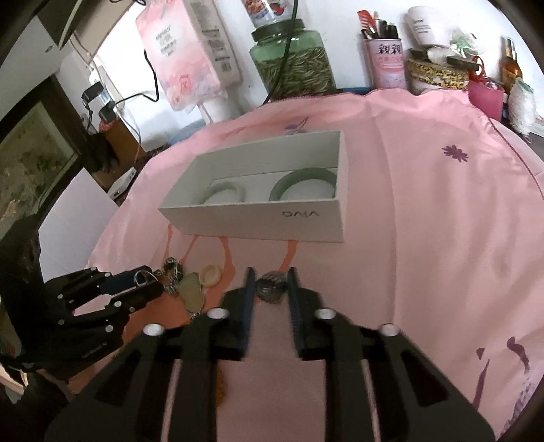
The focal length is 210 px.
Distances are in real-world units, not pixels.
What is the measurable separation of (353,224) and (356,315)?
74 mm

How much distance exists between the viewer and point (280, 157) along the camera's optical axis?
220mm

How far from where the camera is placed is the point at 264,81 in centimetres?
28.9

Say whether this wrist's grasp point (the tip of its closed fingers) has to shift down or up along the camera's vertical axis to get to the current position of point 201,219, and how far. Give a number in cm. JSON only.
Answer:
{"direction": "up", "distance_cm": 3.9}

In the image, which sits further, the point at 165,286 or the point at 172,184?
the point at 172,184

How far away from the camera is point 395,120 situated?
0.226 m

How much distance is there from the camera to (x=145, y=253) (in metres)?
0.240

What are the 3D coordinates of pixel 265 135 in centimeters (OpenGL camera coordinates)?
(-0.8, 13.5, -30.3)

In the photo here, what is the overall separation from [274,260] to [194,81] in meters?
0.324

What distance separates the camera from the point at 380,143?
0.210 meters

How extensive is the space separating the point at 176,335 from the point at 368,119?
319mm

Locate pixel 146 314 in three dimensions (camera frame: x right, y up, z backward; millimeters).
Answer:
(-128, -95, -174)

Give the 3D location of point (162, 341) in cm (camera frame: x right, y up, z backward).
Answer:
(-4.1, -4.6, -6.3)

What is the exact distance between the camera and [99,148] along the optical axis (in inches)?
64.37

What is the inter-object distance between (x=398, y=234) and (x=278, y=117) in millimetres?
236

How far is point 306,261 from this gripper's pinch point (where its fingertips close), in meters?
0.039

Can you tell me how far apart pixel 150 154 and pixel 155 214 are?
42.8cm

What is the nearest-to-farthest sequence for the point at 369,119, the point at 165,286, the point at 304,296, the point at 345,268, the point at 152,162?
the point at 304,296, the point at 345,268, the point at 165,286, the point at 369,119, the point at 152,162

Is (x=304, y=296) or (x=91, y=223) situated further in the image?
(x=91, y=223)

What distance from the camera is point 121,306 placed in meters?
0.129

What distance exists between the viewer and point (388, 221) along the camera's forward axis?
0.148 metres

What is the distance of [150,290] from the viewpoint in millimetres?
157

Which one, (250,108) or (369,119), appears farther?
(250,108)

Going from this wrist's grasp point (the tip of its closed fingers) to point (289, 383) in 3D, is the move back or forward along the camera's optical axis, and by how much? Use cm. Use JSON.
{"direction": "back", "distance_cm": 2.7}

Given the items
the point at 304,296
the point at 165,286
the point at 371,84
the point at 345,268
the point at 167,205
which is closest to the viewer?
the point at 304,296

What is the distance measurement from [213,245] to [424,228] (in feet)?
0.637

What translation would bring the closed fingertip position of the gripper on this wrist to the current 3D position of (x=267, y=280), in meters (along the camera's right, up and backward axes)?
(-0.003, 0.000, 0.000)
